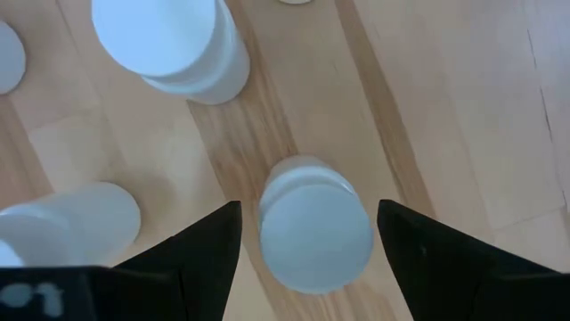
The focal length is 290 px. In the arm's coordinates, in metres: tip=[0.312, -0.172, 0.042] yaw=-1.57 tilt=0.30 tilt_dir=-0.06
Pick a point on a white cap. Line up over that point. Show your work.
White cap: at (315, 234)
Where the gripper would land: (313, 213)
Error right in the picture ≈ -0.002 m
Error up in the picture ≈ -0.002 m
Picture right, in the arm's axes = (cos(yaw), sin(yaw)) = (cos(-1.57), sin(-1.57)) = (0.001, -1.000)
Picture up, in the arm's axes = (-sin(yaw), cos(yaw)) = (1.000, 0.001)
Move = error right · picture right + error up · picture up = -0.002 · (0.001, -1.000) + (-0.002) · (1.000, 0.001) = (-0.002, 0.002) m
Goal = tip + move = (0.312, -0.172) + (-0.002, 0.002) = (0.310, -0.170) m
Length of the move = √((-0.002)² + 0.002²) = 0.003 m
Lined up to begin with (within 0.02 m)? 0.003 < 0.02, so yes
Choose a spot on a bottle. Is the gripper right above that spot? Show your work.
Bottle: at (171, 39)
Where the gripper would land: (313, 213)
Error right in the picture ≈ -0.043 m
Error up in the picture ≈ 0.055 m
Picture right, in the arm's axes = (cos(yaw), sin(yaw)) = (cos(-1.57), sin(-1.57)) = (0.001, -1.000)
Picture up, in the arm's axes = (-sin(yaw), cos(yaw)) = (1.000, 0.001)
Move = error right · picture right + error up · picture up = -0.043 · (0.001, -1.000) + 0.055 · (1.000, 0.001) = (0.055, 0.043) m
Goal = tip + move = (0.312, -0.172) + (0.055, 0.043) = (0.367, -0.129) m
Length of the move = √(0.055² + 0.043²) = 0.070 m
Lined up (within 0.02 m)? 0.070 ≥ 0.02, so no
